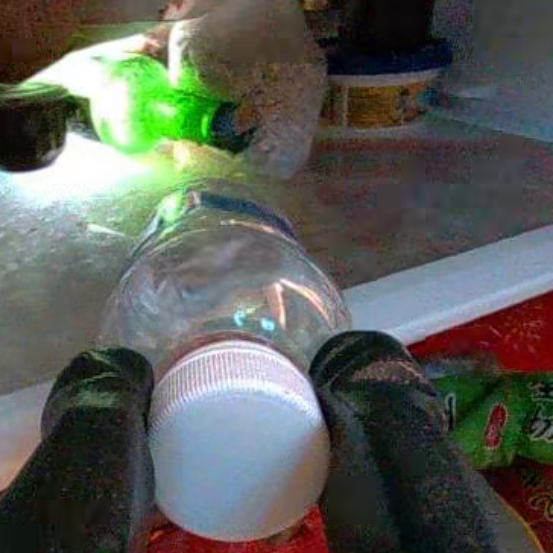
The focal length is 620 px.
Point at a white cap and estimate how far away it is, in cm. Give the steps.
Position in the image: (237, 438)
Edge pixels: (240, 341), (240, 540)
Size in the image = 540 - 341 = 199 px
Physical size ≈ 3.0 cm
Depth = focal length · physical size / size in the image = 620 · 3.0 / 199 = 9.3 cm
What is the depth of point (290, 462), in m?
0.088
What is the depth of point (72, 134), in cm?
46.7
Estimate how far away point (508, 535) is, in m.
0.061
